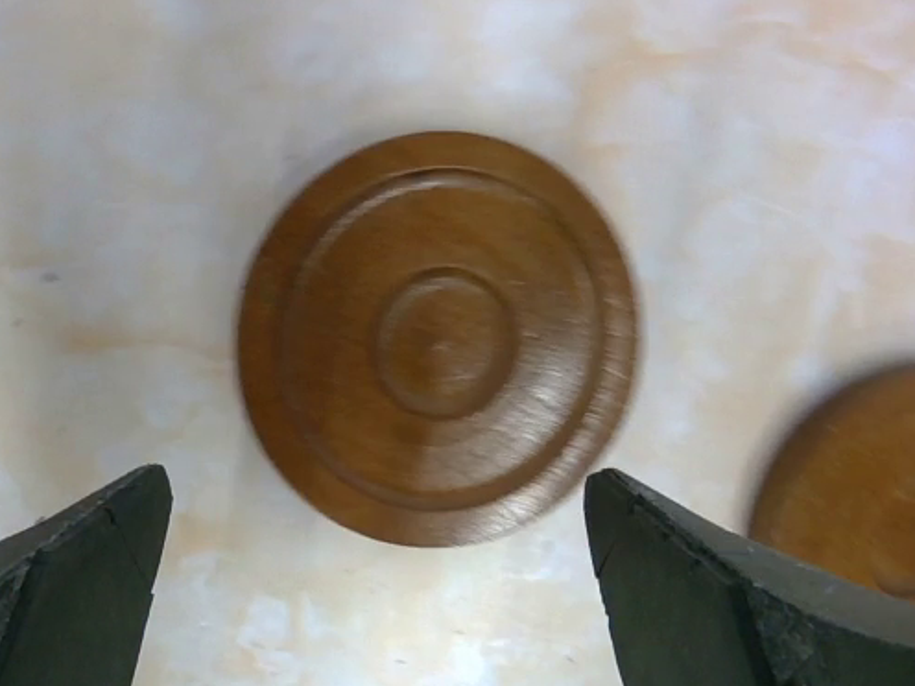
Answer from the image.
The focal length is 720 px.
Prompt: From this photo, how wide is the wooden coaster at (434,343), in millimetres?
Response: About 106 millimetres.

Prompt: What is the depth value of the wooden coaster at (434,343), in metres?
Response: About 0.190 metres.

